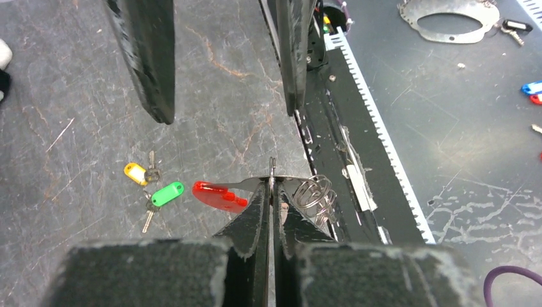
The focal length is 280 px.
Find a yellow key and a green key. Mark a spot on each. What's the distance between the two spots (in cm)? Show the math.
Yellow key: at (134, 171), depth ≈ 42.3 cm
Green key: at (166, 194), depth ≈ 40.5 cm
Gap across the image ≈ 6.6 cm
Depth gap = 42.3 - 40.5 = 1.8 cm
Distance = √(gap across the image² + depth gap²) = √(6.6² + 1.8²) = 6.8 cm
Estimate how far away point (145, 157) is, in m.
0.436
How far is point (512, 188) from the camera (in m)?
0.385
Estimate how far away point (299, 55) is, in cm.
7.8
